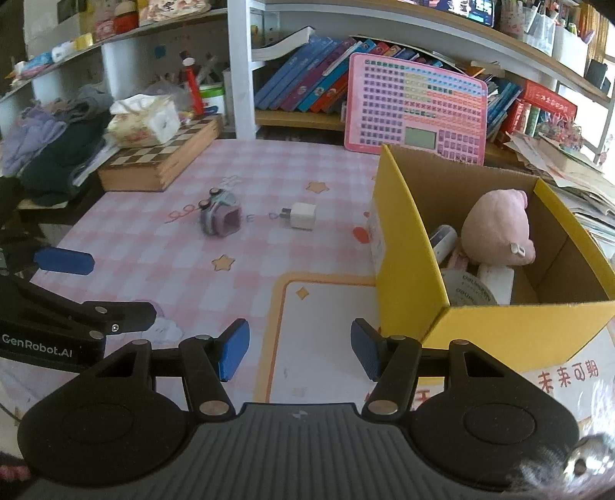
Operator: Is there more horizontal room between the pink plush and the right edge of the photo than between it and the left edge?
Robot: no
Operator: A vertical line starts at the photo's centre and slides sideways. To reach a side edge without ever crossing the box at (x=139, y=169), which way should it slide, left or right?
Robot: right
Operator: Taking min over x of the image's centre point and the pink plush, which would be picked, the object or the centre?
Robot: the centre
